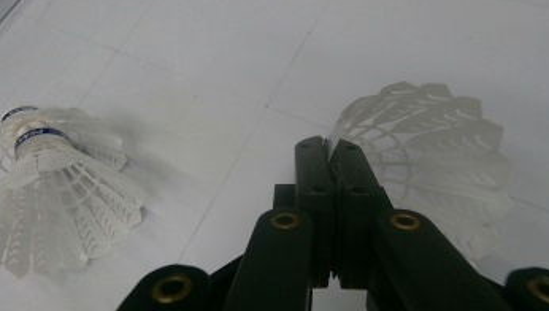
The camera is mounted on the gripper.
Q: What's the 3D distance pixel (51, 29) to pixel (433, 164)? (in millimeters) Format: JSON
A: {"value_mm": 280}
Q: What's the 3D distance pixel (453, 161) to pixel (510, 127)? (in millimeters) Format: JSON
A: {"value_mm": 40}
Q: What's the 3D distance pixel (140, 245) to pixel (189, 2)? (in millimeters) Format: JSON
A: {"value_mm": 158}
